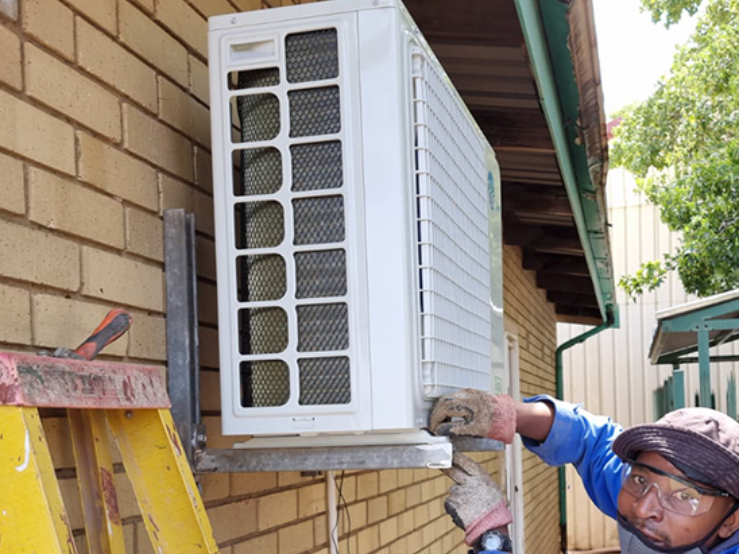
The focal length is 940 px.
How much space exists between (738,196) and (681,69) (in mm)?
5789

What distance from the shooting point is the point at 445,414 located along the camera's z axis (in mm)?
2242

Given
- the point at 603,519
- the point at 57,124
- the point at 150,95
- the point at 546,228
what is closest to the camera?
the point at 57,124

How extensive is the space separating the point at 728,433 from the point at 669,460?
19 cm

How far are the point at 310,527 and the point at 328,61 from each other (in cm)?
162

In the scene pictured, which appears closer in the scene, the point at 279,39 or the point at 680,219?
the point at 279,39

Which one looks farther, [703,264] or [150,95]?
[703,264]

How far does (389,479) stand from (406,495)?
15.2 inches

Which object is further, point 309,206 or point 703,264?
point 703,264

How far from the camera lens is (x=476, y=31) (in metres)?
3.90

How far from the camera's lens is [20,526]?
1.27 m

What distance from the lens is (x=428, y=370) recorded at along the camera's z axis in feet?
6.89

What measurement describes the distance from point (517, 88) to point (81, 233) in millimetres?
3077

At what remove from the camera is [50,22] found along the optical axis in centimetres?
182

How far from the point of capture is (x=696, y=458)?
232cm

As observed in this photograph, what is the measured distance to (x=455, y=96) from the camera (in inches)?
100

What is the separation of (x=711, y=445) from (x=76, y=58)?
1726 millimetres

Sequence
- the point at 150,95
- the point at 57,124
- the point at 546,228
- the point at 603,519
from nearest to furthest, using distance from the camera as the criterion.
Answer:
the point at 57,124
the point at 150,95
the point at 546,228
the point at 603,519

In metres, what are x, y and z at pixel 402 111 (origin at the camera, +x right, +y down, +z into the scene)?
(0.07, -0.35, 2.03)

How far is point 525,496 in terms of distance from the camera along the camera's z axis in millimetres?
9781

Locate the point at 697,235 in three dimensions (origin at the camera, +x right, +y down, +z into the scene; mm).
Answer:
(3388, -433, 9610)

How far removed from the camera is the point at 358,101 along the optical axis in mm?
2034

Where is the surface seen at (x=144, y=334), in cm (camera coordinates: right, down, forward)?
(-49, 13, 210)
